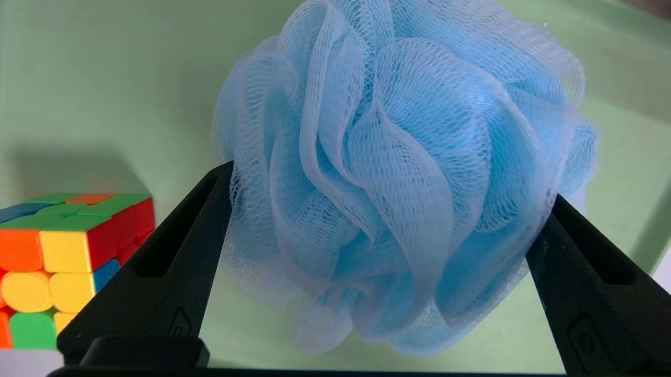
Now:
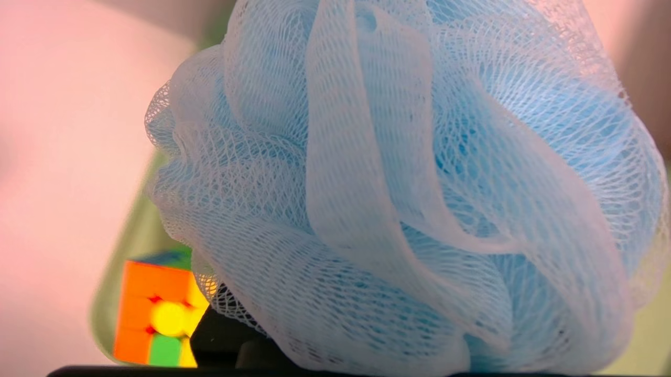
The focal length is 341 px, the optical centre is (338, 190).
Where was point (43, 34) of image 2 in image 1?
out of view
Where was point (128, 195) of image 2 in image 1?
out of view
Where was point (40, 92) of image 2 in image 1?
out of view
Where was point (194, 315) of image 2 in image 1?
[65, 282]
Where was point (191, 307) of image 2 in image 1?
[55, 275]
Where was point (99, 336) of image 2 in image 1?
out of view
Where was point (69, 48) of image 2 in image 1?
out of view
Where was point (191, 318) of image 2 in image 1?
[57, 287]
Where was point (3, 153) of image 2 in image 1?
out of view
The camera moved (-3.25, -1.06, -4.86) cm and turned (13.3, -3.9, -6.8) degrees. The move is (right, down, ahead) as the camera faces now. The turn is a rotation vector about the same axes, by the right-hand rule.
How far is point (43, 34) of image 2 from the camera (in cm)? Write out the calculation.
Same point in image 1: out of view, so can't triangulate
Depth ≈ 24.6 cm
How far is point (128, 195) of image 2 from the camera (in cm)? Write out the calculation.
Same point in image 1: out of view, so can't triangulate
Depth ≈ 24.3 cm
